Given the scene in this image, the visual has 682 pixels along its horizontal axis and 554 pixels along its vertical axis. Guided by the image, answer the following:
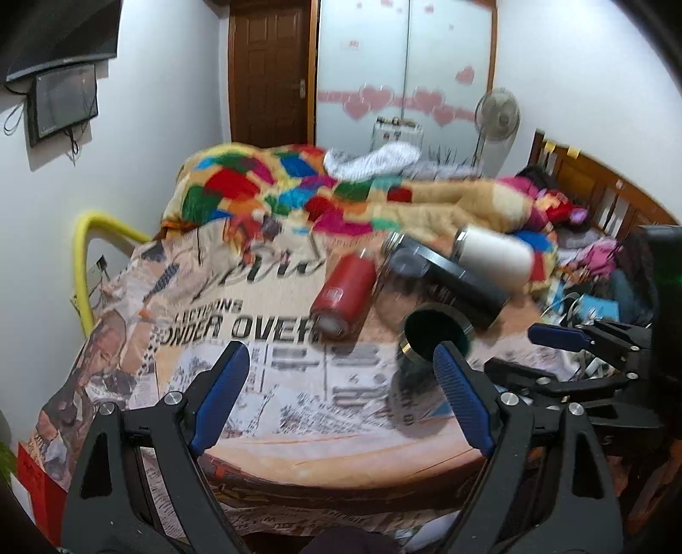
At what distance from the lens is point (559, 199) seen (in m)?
0.828

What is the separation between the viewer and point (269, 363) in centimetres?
29.6

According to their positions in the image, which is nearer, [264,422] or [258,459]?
[258,459]

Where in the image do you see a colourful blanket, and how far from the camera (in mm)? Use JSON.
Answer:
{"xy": [298, 187], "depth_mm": 878}

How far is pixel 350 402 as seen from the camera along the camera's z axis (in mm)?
263

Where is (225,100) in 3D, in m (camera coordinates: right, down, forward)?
(-1.215, -1.823, 2.105)

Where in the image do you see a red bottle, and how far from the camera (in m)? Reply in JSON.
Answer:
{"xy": [343, 293], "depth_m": 0.306}

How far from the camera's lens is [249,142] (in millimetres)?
2460

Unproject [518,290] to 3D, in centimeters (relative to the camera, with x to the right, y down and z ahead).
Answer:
(31.6, 2.9, 39.3)

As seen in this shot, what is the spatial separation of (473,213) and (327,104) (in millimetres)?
1668

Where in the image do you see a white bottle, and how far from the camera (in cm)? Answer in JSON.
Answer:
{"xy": [494, 255], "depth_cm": 35.6}

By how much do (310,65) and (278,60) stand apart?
2.499ft

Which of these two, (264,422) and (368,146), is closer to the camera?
(264,422)

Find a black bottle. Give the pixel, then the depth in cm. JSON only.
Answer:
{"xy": [460, 281], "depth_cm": 32.9}

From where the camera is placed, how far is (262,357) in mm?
302

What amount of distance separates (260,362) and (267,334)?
0.044 metres

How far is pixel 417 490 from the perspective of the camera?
21.0 centimetres

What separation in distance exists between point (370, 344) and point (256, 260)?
0.328 metres

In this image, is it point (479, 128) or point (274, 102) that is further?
point (274, 102)

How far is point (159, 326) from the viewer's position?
1.285 ft

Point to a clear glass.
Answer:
(398,272)

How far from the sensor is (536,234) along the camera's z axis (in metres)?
0.692
